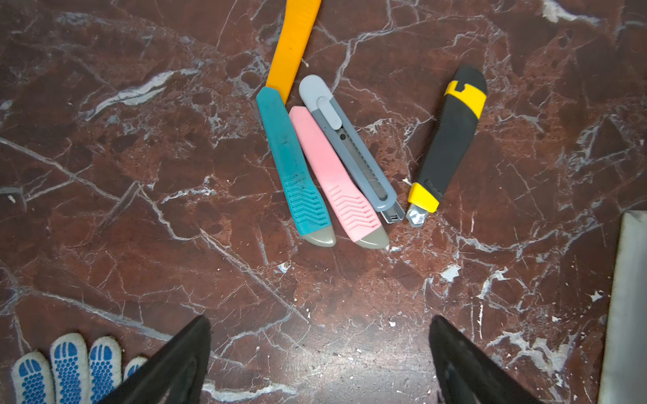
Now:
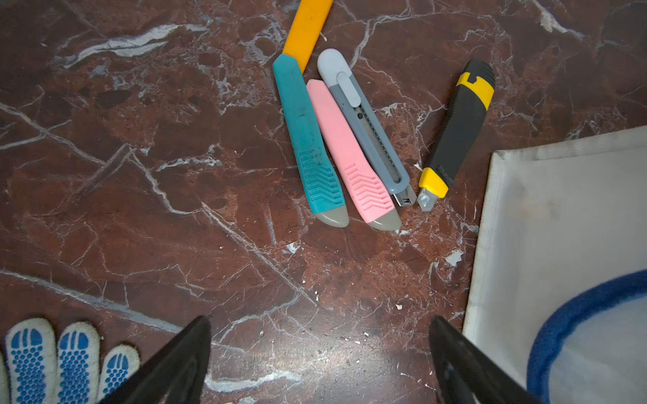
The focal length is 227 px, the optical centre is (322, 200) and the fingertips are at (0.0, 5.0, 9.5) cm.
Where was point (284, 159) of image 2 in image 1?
[272, 184]
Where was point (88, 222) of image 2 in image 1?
[108, 251]
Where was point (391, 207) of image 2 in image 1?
[378, 225]
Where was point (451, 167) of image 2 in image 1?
[441, 180]
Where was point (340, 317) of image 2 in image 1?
[332, 334]
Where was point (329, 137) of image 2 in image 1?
[313, 160]
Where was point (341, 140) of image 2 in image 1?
[324, 163]
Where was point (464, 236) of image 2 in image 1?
[461, 250]
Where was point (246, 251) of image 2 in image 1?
[241, 272]
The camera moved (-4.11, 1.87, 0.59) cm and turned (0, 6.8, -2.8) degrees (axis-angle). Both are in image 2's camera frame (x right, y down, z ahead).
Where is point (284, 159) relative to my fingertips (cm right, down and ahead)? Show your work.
Match in image 1: (272, 184)
Lens distortion: small
Corrected for the turn = (272, 184) rotated by (0, -6.8, 2.8) degrees = (244, 180)
Parallax in x = 244 − 284 = -40 px
Pixels from centre = 244 − 322 = -78 px
Depth = (focal length × move right − pixels from centre × move ahead) ÷ parallax = (227 × (-4.11) − (-78) × 0.59) ÷ (-40) = (-932.97 − (-46.02)) ÷ (-40) = -886.95 ÷ (-40) = 22.2 cm
Right of the camera ≈ -3.6 cm
Down from the camera ≈ -3.8 cm
From the fingertips = (right, down, depth) − fingertips = (-3.6, -3.8, 22.2) − (0.0, 5.0, 9.5) = (-3.6, -8.8, 12.7) cm
Would closing now pinch that exact spot? no
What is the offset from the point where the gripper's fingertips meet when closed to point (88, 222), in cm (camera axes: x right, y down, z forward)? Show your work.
Match in image 1: (108, 251)
Lens distortion: small
Corrected for the turn = (108, 251) rotated by (0, -6.8, 2.8) degrees = (48, 245)
Parallax in x = 48 − 88 = -40 px
Pixels from centre = 48 − 322 = -274 px
Depth = (focal length × move right − pixels from centre × move ahead) ÷ parallax = (227 × (-4.11) − (-274) × 0.59) ÷ (-40) = (-932.97 − (-161.66)) ÷ (-40) = -771.31 ÷ (-40) = 19.3 cm
Right of the camera ≈ -20.0 cm
Down from the camera ≈ 1.7 cm
From the fingertips = (right, down, depth) − fingertips = (-20.0, 1.7, 19.3) − (0.0, 5.0, 9.5) = (-20.0, -3.3, 9.8) cm
Would closing now pinch that exact spot? no
